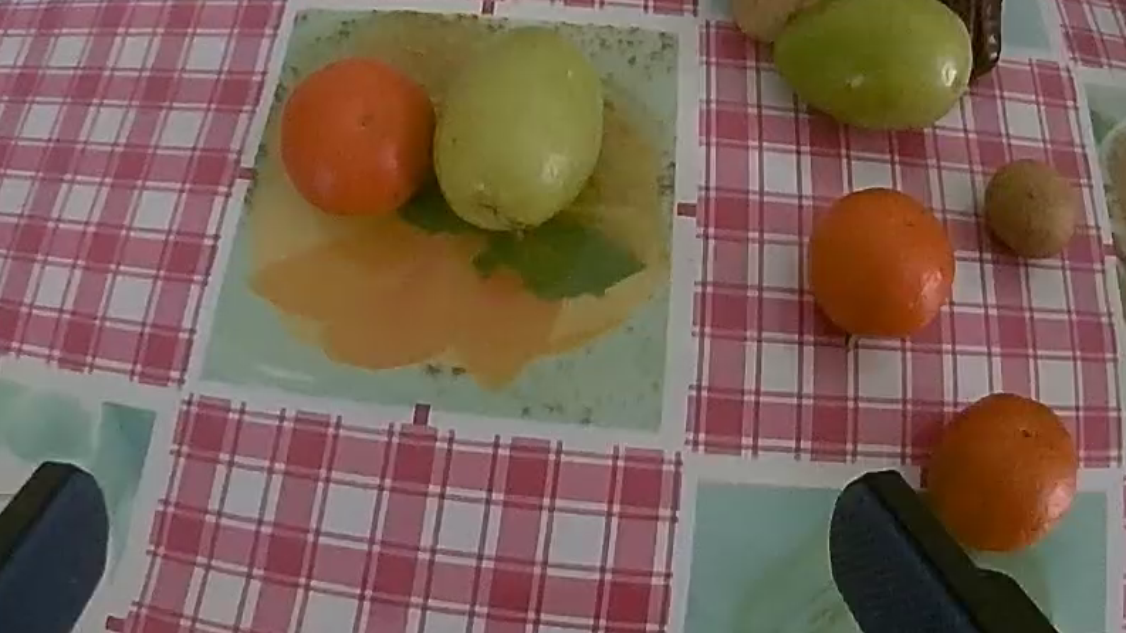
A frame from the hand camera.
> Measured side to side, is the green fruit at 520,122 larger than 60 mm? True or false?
false
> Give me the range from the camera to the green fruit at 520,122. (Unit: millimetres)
roughly 195 mm
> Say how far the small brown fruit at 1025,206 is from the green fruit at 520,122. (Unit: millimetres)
roughly 129 mm
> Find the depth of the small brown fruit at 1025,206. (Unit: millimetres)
roughly 184 mm
